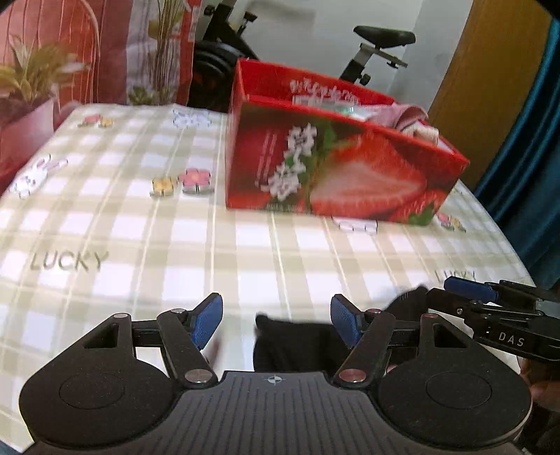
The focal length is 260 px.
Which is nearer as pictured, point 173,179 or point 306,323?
point 306,323

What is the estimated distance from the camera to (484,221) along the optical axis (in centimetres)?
45.2

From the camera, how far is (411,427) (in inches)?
1.51

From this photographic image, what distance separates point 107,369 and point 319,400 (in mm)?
56

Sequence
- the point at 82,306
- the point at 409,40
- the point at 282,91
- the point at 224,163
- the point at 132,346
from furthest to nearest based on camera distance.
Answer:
the point at 409,40 → the point at 282,91 → the point at 224,163 → the point at 82,306 → the point at 132,346

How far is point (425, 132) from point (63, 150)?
1.734 feet

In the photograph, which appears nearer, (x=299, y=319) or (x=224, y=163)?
(x=299, y=319)

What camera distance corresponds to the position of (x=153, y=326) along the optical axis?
87mm

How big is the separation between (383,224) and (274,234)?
162 millimetres

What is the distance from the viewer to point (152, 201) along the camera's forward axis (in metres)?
0.271

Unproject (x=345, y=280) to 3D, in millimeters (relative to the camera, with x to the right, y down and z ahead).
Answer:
(71, 44, 260)

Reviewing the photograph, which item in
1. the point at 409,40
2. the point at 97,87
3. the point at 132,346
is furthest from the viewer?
the point at 409,40

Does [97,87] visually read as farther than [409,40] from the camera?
No

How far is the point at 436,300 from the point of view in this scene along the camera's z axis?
0.190 m

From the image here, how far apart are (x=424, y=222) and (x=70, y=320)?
454mm

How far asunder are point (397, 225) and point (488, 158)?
2.343 feet

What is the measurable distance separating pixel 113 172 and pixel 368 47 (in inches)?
39.33

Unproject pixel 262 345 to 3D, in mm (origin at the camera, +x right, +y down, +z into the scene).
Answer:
(-10, 84, 193)

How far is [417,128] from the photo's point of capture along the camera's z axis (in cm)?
28.8

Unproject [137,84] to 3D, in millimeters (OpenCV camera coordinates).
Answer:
(-401, -442, 584)

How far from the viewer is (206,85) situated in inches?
37.76

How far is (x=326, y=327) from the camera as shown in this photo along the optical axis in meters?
0.204

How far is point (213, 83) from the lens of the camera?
0.947 meters
